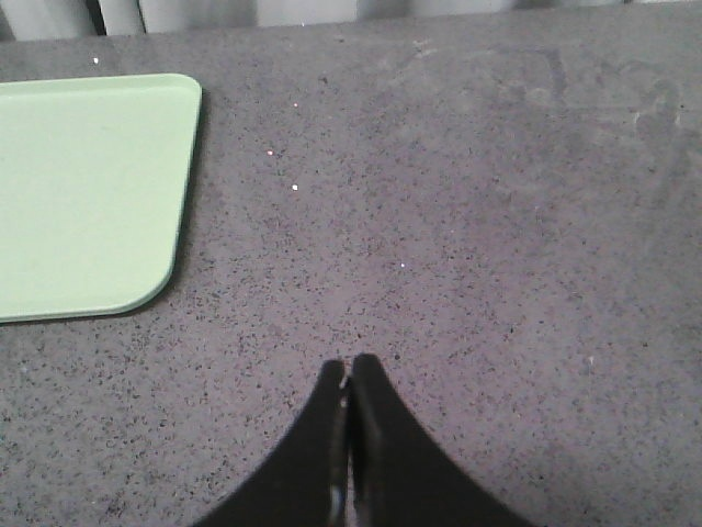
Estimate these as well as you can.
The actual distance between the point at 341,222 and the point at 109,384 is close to 184 mm.
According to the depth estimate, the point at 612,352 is 321 mm from the camera.
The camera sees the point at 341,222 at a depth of 394 mm.
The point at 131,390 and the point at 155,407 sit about 20 mm from each other.
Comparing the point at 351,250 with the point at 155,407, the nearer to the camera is the point at 155,407.
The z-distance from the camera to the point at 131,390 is 313 mm.
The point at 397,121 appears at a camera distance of 471 mm.
